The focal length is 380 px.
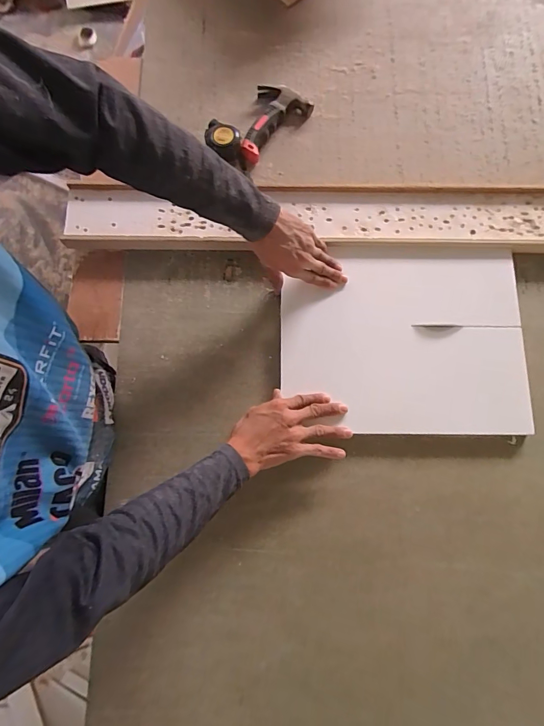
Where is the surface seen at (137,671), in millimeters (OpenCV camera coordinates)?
(-185, 424, 525)

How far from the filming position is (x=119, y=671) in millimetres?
523

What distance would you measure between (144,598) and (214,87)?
0.875m

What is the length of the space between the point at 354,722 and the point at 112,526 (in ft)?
1.430

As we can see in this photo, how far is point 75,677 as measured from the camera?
1128 mm

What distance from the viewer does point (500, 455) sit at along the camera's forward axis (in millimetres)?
593

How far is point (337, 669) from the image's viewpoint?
1.747ft

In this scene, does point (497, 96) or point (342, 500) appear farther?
point (497, 96)

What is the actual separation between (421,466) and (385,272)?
12.53 inches

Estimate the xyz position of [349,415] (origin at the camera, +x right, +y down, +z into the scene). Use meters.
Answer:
(0.120, 0.080, 0.586)

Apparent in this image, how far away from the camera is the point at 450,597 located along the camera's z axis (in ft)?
1.796

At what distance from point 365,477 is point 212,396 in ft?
0.881

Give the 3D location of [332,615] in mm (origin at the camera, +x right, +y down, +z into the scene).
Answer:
(87, 362, 545)

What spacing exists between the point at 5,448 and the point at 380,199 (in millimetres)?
646

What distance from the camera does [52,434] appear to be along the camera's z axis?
414 mm

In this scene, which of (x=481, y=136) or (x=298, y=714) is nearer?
(x=298, y=714)

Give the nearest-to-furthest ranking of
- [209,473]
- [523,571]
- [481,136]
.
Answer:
[209,473], [523,571], [481,136]

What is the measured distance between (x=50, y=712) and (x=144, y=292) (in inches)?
50.29

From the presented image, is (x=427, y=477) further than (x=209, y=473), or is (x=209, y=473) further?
(x=427, y=477)

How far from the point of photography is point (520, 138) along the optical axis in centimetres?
70.4

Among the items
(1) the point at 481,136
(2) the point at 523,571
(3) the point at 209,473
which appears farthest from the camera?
(1) the point at 481,136

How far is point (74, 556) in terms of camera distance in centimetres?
35.8

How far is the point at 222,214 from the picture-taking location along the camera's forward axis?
1.653ft
